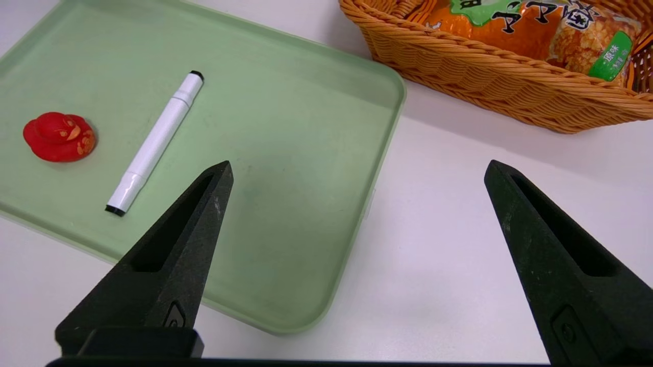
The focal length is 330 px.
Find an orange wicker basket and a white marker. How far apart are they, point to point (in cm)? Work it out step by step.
Orange wicker basket: at (563, 101), depth ≈ 27.2 cm
White marker: at (141, 166), depth ≈ 27.8 cm
Difference in the image plane ≈ 35.7 cm
Depth difference = 27.8 − 27.2 = 0.6 cm
Straight-line distance = √(difference in the image plane² + depth difference²) = √(35.7² + 0.6²) = 35.7 cm
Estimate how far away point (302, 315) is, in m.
0.251
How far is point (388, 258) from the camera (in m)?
0.272
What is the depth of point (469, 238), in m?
0.281
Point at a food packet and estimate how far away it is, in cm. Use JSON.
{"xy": [570, 33], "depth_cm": 26.9}
